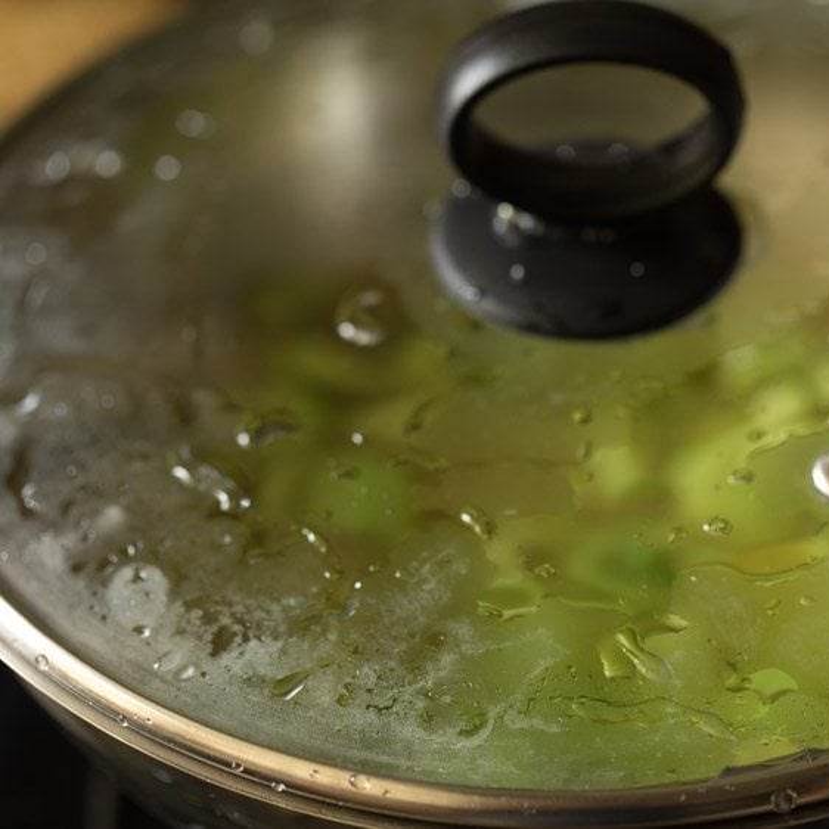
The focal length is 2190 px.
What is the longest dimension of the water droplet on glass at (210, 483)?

0.018 meters.

